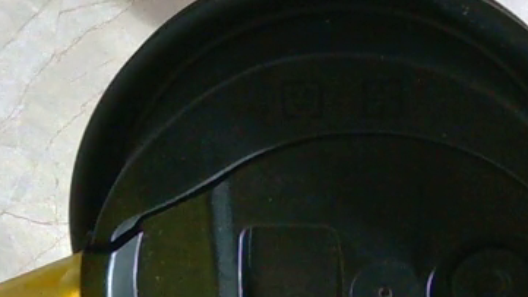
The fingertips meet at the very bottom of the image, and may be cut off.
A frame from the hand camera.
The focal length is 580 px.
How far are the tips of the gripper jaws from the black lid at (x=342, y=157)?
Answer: 28 millimeters
